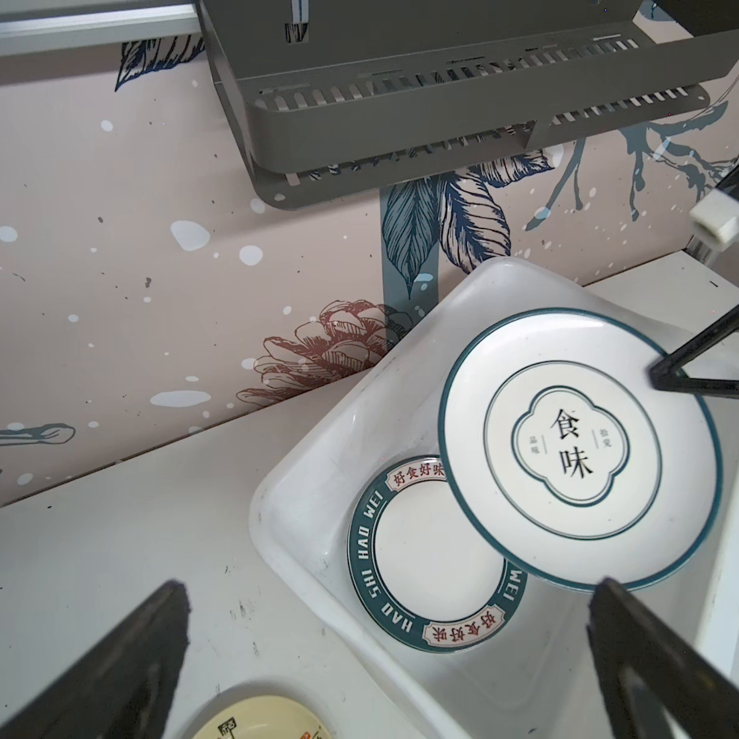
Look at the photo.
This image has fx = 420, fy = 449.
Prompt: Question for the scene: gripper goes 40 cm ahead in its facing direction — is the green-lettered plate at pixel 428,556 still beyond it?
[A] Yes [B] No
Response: B

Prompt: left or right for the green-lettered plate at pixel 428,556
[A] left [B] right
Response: B

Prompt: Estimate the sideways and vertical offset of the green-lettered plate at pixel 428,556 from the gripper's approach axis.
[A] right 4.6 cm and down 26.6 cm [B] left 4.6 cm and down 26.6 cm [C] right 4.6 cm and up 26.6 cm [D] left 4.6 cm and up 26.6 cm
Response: A

